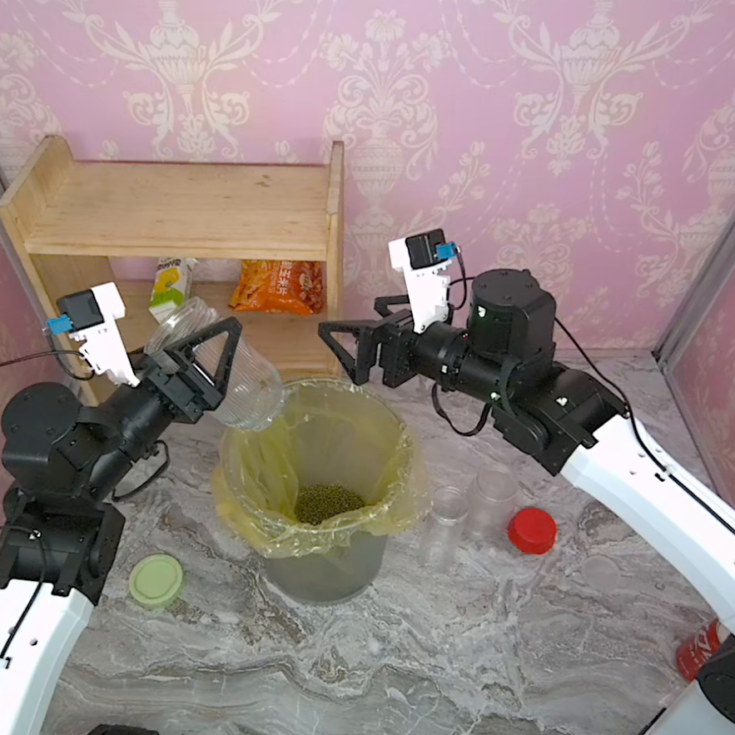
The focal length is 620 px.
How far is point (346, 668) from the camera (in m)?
0.853
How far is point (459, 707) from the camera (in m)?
0.821
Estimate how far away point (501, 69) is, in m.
0.844
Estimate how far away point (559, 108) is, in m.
0.888
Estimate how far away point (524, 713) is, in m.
0.813
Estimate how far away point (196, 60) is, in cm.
84.4
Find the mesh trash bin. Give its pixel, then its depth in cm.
(340, 571), 82.1 cm
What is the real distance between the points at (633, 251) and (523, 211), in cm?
22.7
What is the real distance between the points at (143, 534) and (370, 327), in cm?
59.5
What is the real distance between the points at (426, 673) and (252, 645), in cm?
24.5
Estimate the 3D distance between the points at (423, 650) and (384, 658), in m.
0.056
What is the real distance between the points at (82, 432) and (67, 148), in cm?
58.0
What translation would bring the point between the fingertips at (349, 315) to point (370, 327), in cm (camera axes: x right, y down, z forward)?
1.8, 2.8, -10.1
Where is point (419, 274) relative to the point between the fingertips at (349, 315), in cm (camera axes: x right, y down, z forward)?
6.5, -2.5, -8.9
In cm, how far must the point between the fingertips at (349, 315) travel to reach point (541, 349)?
22.8
